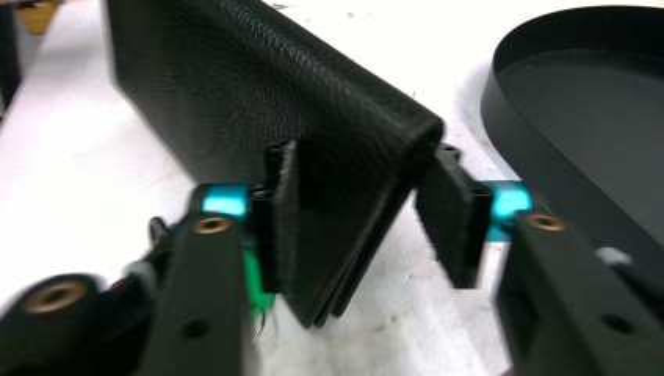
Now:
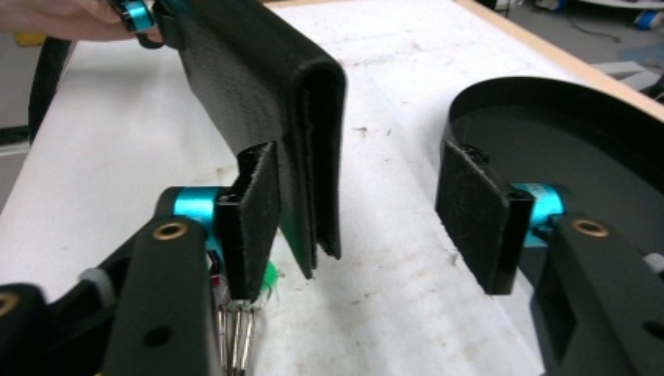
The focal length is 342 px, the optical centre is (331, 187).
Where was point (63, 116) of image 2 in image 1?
[30, 102]
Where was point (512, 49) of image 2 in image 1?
out of view
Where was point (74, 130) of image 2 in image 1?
[41, 118]
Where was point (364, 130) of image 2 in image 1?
hidden
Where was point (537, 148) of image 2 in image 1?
[613, 101]
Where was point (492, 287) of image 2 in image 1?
on the gripper
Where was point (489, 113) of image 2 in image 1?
[542, 61]
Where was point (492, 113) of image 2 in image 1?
[546, 61]
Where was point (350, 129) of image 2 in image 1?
hidden
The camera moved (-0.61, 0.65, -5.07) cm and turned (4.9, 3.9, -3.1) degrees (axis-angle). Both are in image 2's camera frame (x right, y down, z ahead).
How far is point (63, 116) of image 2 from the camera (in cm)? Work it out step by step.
In image 1: (30, 102)
Lens distortion: small
Corrected for the turn = (30, 102) rotated by (-4.9, -3.9, 3.1) degrees = (-3, 111)
Disparity in x = -3 - 63 = -66 px
Pixels from centre = -3 - 331 = -334 px
Depth = (focal length * move right - pixels from centre * move ahead) / disparity = (342 * (-0.61) - (-334) * (-5.07)) / (-66) = (-208.62 - 1693.38) / (-66) = -1902 / (-66) = 28.8 cm
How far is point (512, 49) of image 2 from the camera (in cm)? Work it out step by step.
In image 1: out of view, so can't triangulate
Depth ≈ 39.1 cm
